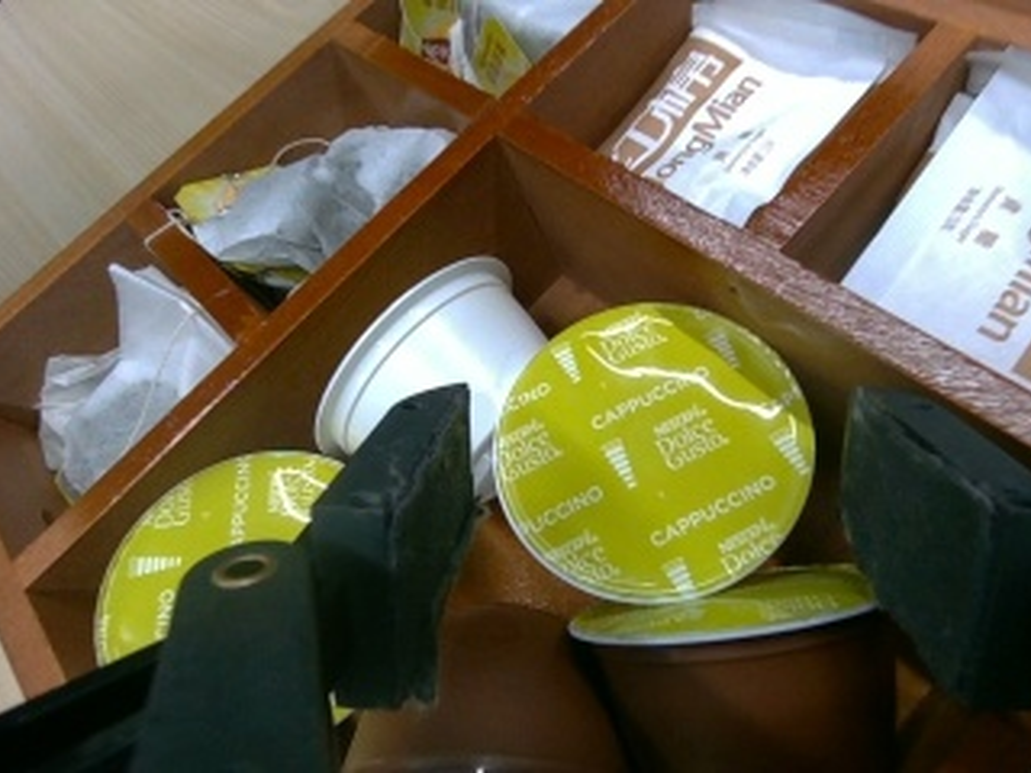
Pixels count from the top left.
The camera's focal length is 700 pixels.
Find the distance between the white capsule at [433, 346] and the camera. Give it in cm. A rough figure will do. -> 12cm
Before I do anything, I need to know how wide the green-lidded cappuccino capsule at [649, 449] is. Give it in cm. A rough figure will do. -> 5cm
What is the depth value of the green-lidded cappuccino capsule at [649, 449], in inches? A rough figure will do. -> 5in
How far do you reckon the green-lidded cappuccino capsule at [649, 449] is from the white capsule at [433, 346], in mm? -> 42mm
